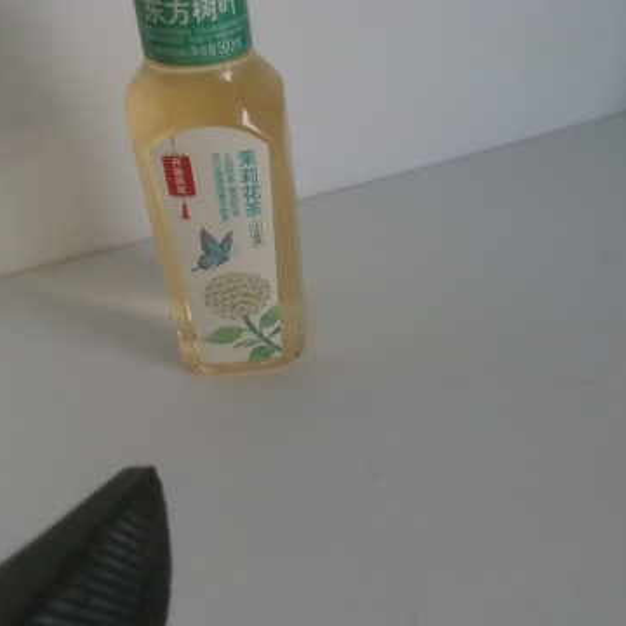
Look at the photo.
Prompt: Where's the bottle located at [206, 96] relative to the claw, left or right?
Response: Left

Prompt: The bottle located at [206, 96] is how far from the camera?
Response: ~29 cm

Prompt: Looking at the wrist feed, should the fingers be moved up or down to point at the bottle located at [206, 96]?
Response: Up

